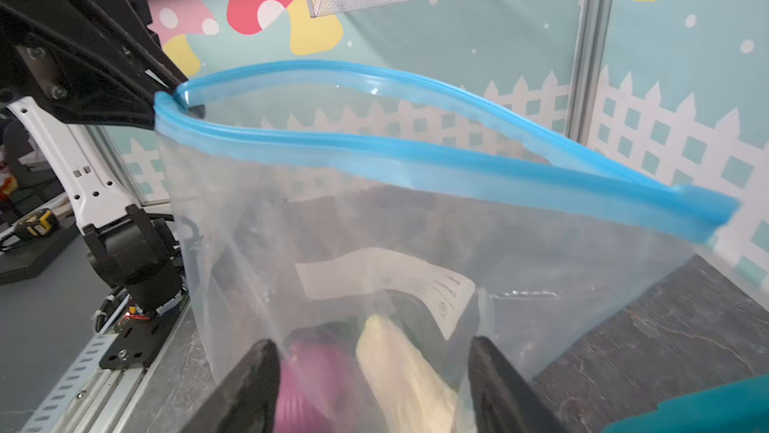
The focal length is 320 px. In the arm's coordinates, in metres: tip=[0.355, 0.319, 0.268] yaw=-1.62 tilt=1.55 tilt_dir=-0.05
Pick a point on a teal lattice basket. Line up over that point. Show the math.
Teal lattice basket: at (727, 427)
Spot straight below the gripper: below the image
Offset right in the image ≈ 0.195 m
Offset up in the image ≈ 0.042 m
Image right, in the arm's axes = (cos(yaw), sin(yaw)) = (cos(-1.62), sin(-1.62)) = (-0.049, -0.999)
Image up, in the arm's axes = (-sin(yaw), cos(yaw)) = (0.999, -0.049)
Move = offset right · image right + offset up · image up = 0.195 · (-0.049, -0.999) + 0.042 · (0.999, -0.049) = (0.032, -0.197) m
Target = tip + move = (0.355, 0.319) + (0.032, -0.197) = (0.387, 0.122) m
Length of the move = √(0.032² + (-0.197)²) = 0.200 m
Lined up already (within 0.02 m)? 0.200 ≥ 0.02, so no
